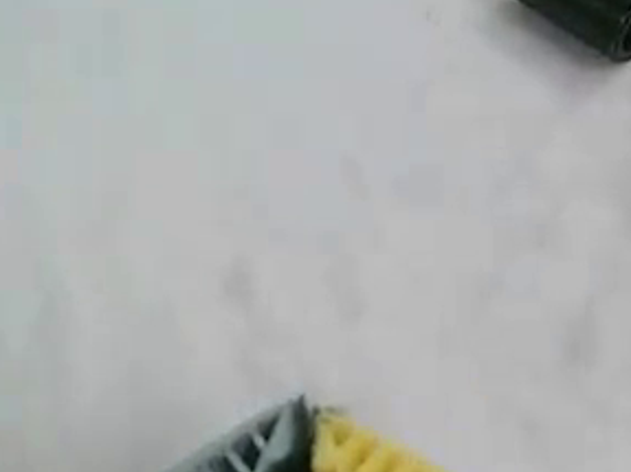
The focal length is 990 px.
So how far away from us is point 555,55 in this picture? Approx. 215mm.
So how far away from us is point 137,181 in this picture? Approx. 232mm.
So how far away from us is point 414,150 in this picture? Approx. 215mm.
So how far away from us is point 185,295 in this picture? Approx. 217mm.
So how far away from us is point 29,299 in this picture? Approx. 227mm.
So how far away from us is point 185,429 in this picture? Approx. 204mm.
